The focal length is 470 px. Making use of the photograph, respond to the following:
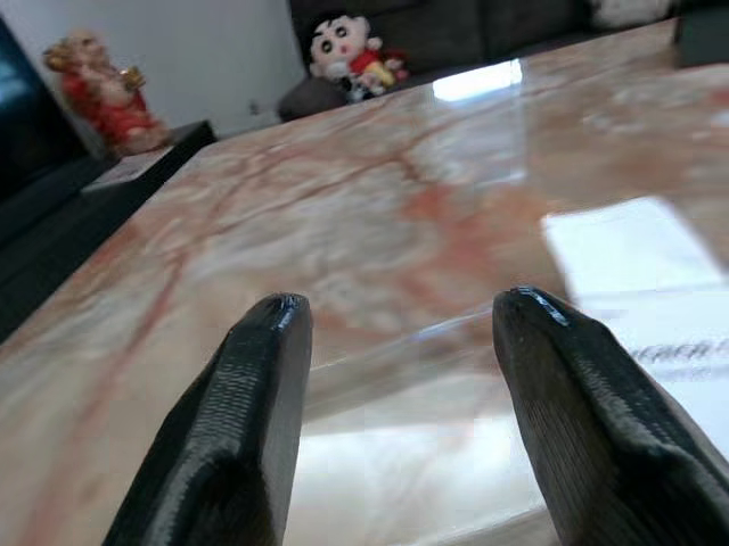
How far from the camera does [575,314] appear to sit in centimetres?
8.2

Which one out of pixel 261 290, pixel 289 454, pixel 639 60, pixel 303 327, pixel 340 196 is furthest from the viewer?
pixel 639 60

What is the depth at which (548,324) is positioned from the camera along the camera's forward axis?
80 mm

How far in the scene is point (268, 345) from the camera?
0.237 ft

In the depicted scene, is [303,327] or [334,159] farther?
[334,159]

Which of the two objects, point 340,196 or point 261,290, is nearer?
point 261,290

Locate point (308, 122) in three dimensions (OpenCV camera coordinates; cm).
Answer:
(-9.4, -23.1, 71.6)

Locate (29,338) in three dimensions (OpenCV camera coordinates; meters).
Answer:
(-0.286, 0.057, 0.386)

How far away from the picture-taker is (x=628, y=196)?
1.013ft

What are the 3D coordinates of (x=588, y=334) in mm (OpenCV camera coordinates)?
(35, 10, 74)

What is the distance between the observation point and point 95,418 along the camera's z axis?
0.898 feet

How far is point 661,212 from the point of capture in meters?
0.228

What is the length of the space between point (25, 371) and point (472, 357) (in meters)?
0.330

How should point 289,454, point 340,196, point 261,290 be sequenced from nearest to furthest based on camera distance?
point 289,454, point 261,290, point 340,196

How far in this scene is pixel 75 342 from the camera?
357 mm

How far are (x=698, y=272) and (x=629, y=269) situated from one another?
2.5cm

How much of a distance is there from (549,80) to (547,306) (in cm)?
56.8

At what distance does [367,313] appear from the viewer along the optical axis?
282mm

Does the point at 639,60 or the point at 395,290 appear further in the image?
the point at 639,60

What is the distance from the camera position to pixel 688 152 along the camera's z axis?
33.5 centimetres

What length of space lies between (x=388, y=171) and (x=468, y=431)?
31.5 cm

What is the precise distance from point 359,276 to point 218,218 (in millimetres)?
234

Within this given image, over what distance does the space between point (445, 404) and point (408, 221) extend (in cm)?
18.3
